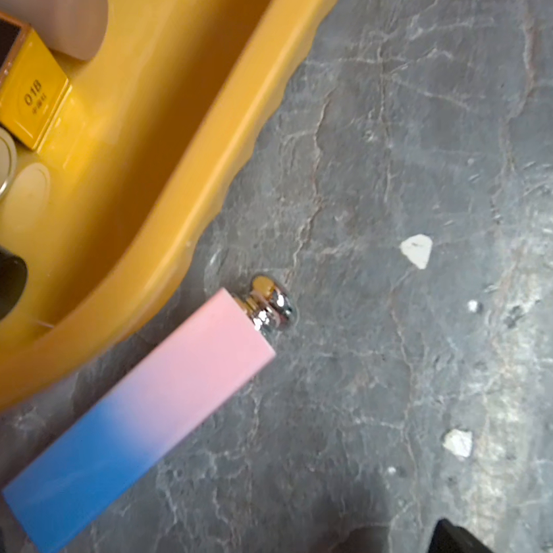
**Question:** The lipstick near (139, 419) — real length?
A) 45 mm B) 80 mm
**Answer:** B

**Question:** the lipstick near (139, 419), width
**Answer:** 19 mm.

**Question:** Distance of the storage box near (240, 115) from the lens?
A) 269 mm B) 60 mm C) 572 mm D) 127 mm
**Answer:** B

